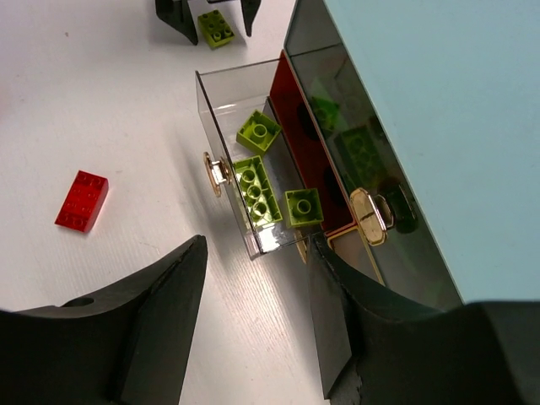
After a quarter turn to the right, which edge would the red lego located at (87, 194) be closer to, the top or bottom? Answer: top
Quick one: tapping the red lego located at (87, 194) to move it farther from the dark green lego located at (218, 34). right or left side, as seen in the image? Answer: right
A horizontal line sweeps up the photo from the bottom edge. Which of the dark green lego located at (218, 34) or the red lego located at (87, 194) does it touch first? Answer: the red lego
